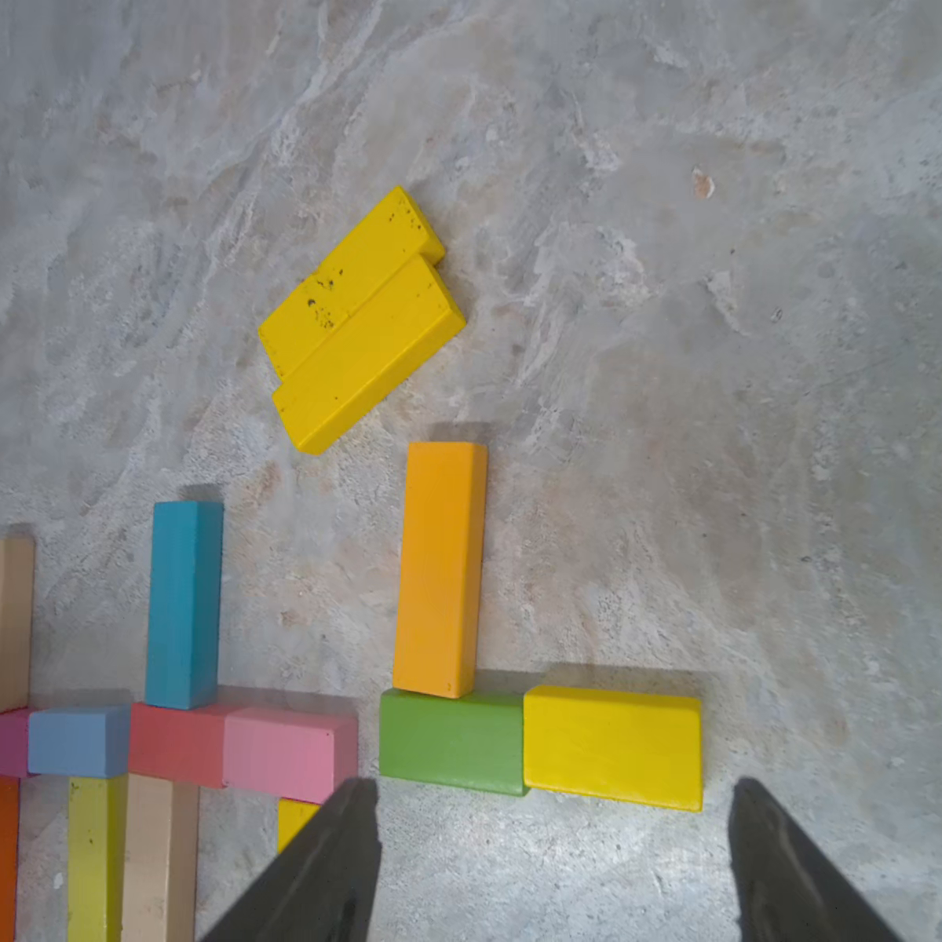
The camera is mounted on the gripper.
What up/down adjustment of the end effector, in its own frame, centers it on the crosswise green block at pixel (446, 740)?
down 7.6 centimeters
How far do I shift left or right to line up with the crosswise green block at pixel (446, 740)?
left 3.8 centimeters
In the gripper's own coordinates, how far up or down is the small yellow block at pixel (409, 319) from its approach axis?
up 5.2 centimeters
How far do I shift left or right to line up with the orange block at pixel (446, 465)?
left 4.1 centimeters
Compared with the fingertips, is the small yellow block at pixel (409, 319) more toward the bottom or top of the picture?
top
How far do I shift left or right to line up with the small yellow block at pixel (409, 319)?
left 5.8 centimeters
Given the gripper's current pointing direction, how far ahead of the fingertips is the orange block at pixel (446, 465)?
about 12.6 centimeters
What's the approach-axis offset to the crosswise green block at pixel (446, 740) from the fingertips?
about 7.6 centimeters
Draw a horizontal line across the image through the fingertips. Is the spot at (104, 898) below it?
yes
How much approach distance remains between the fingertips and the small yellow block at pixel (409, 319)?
about 16.1 centimeters
